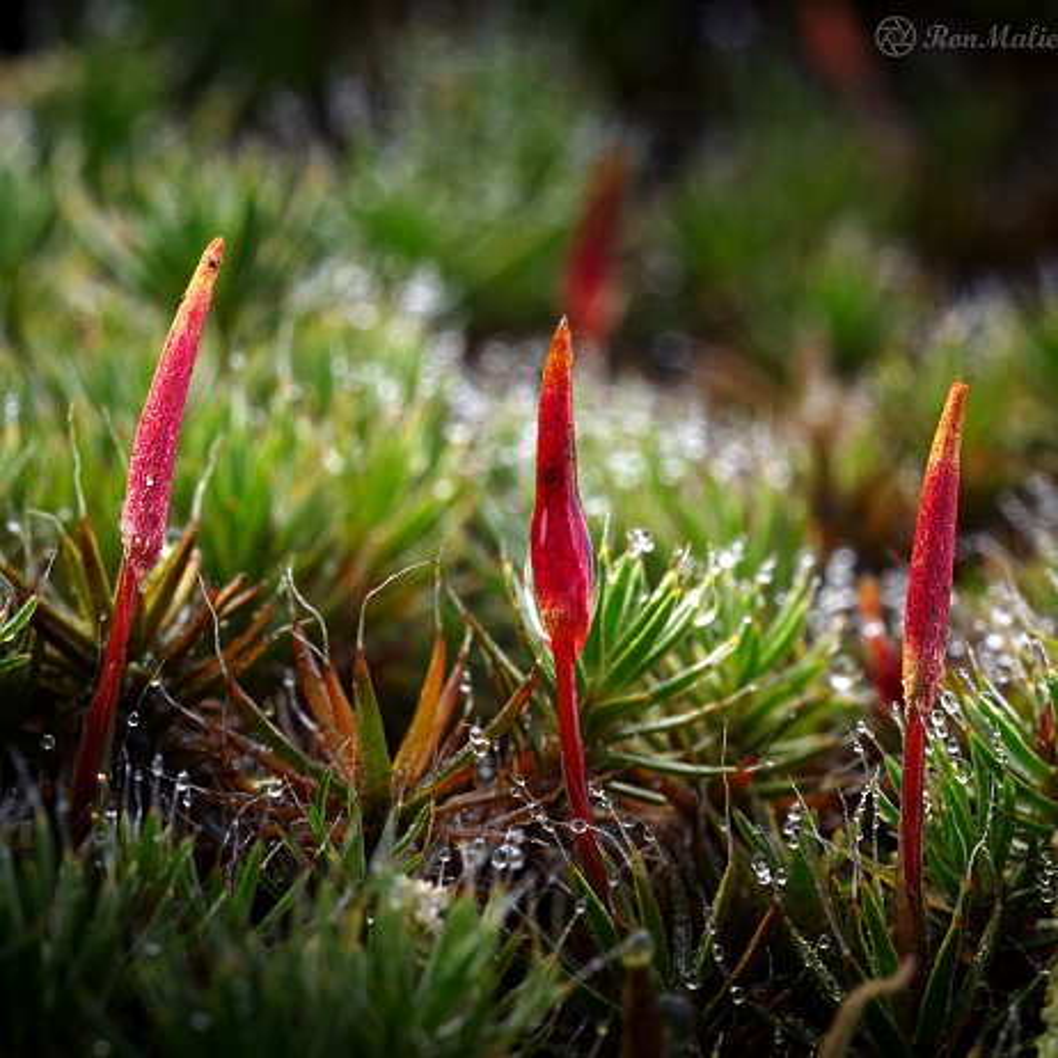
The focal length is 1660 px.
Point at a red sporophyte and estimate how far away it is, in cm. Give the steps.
Pixel: (924, 669)
Endpoints: (910, 1013), (956, 381)
Span in the image = √((956 − 910)² + (1013 − 381)²) = 634 px
Real span ≈ 1.7 cm
Depth = focal length × real span / span in the image = 1660 × 1.7 / 634 = 4.5 cm
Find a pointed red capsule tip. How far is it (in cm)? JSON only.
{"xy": [163, 422], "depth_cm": 4.6}
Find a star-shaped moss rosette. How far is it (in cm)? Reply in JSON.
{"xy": [358, 745], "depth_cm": 4.9}
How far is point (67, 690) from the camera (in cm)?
5.4
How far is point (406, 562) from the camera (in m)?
0.064
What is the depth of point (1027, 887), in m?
0.051
